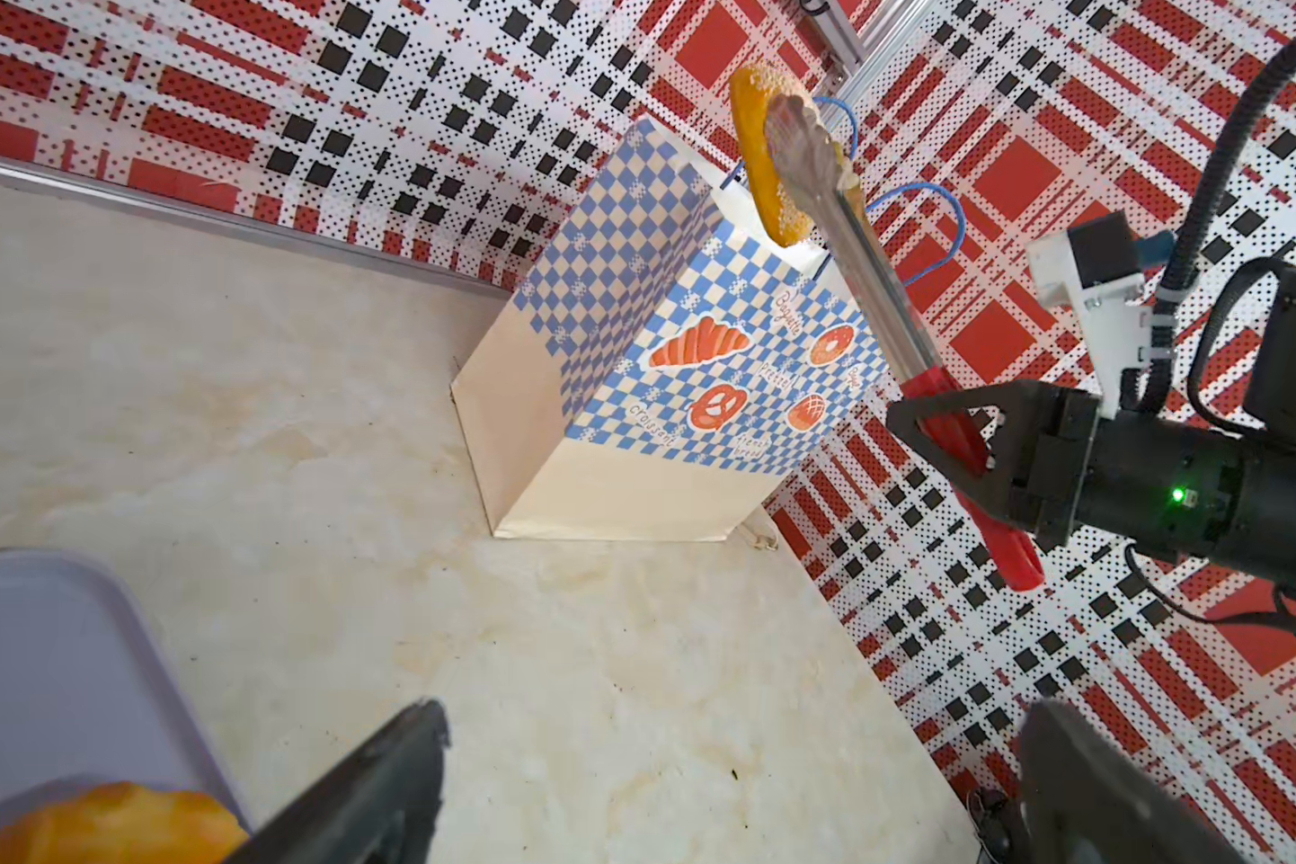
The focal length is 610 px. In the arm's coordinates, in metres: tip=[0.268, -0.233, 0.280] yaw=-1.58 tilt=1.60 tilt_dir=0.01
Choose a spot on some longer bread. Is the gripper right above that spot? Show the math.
Longer bread: at (105, 854)
Spot straight below the gripper: below the image
Offset right in the image ~ -0.078 m
Offset up in the image ~ 0.064 m
Image right, in the arm's axes = (cos(yaw), sin(yaw)) = (cos(-1.58), sin(-1.58)) = (-0.009, -1.000)
Image up, in the arm's axes = (-sin(yaw), cos(yaw)) = (1.000, -0.009)
Move = offset right * image right + offset up * image up = -0.078 * (-0.009, -1.000) + 0.064 * (1.000, -0.009) = (0.065, 0.077) m
New position = tip + move = (0.268, -0.233) + (0.065, 0.077) = (0.333, -0.156) m
Distance to move = sqrt(0.065**2 + 0.077**2) = 0.101 m
Lined up (within 0.02 m)? 0.101 >= 0.02, so no
